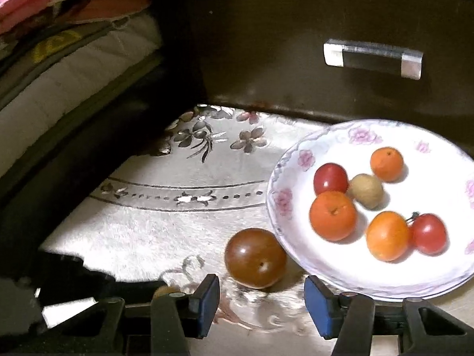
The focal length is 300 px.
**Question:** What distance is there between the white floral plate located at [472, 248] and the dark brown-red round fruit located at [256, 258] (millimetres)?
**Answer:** Approximately 150 mm.

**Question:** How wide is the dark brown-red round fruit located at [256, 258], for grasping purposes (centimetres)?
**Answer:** It measures about 4 cm.

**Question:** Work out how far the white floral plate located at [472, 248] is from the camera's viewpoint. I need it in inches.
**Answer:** Looks like 7 in.

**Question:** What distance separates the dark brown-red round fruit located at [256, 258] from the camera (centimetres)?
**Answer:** Its depth is about 18 cm.

